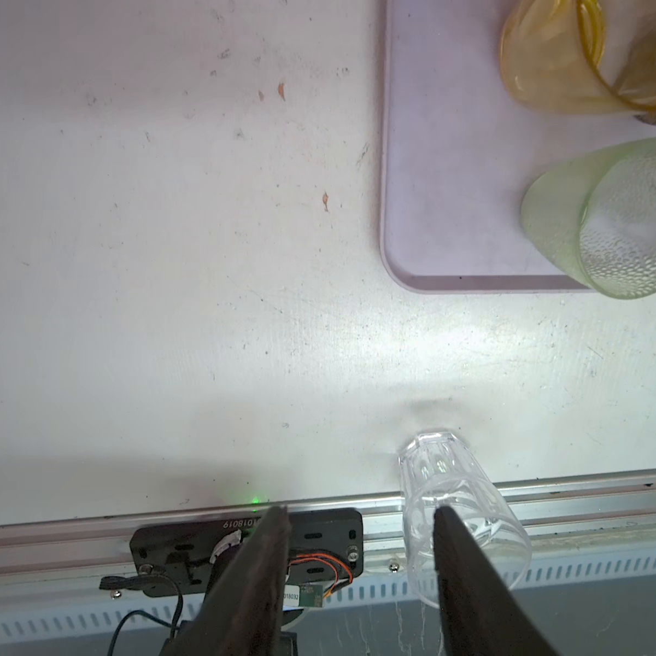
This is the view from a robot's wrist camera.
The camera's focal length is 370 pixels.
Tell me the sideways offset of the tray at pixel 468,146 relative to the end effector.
right 7.0 cm
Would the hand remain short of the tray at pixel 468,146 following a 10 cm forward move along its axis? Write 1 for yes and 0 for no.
1
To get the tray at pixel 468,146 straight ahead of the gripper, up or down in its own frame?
up
